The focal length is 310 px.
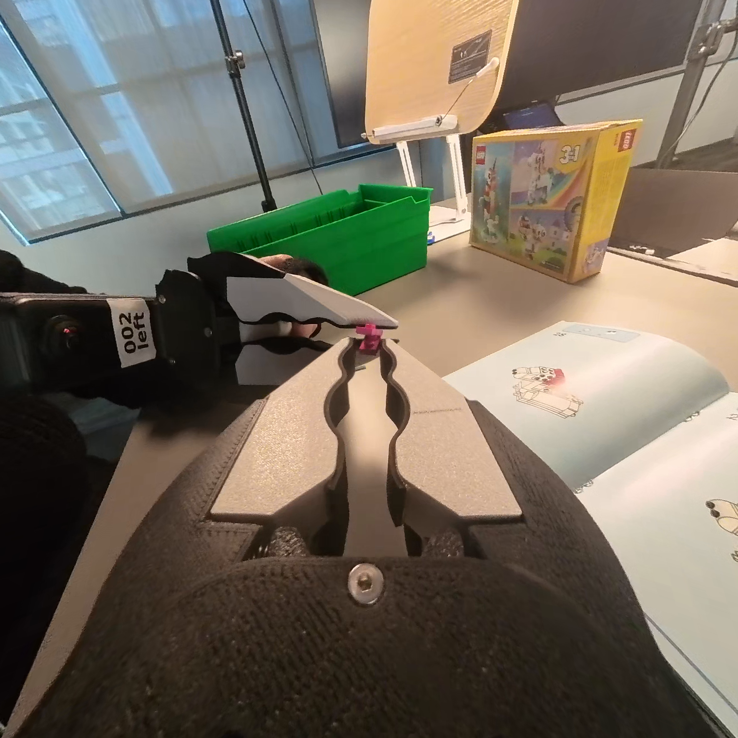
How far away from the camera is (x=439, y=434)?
0.08 m

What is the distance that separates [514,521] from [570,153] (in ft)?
1.22

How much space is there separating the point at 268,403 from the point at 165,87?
3.08 metres

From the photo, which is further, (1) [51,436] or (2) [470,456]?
(1) [51,436]

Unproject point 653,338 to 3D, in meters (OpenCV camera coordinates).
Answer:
(0.211, -0.022, 0.229)

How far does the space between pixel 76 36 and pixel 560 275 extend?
10.371 feet

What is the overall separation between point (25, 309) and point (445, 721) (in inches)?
7.41

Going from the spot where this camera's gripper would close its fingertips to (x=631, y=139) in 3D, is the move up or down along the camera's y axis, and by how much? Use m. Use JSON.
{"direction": "up", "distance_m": 0.195}

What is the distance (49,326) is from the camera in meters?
0.14

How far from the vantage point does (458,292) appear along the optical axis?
15.14 inches

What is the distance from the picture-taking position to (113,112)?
209.8 cm

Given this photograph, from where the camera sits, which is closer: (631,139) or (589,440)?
(589,440)

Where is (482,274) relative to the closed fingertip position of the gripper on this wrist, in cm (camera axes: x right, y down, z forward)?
(15.1, -11.2, 25.9)

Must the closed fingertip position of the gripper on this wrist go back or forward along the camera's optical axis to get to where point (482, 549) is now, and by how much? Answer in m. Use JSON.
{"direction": "back", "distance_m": 0.095}

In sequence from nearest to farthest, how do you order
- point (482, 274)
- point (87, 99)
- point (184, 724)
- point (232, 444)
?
point (184, 724) → point (232, 444) → point (482, 274) → point (87, 99)

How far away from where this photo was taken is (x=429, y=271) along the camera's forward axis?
0.45 meters

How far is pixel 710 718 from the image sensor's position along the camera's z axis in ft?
0.36

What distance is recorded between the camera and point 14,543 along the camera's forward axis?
0.20m

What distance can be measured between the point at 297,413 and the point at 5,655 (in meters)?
0.26

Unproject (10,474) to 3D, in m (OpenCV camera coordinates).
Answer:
(-0.243, 0.071, 0.210)

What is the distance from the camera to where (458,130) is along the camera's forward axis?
455mm

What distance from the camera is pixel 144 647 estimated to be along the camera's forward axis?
4.3 centimetres

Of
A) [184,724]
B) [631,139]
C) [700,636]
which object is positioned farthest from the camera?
[631,139]

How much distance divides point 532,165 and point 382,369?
0.35m

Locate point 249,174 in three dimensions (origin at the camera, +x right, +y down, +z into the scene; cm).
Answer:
(-95.3, -154.7, 246.6)

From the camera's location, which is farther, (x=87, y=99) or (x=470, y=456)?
(x=87, y=99)

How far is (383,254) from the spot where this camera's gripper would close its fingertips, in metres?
0.30
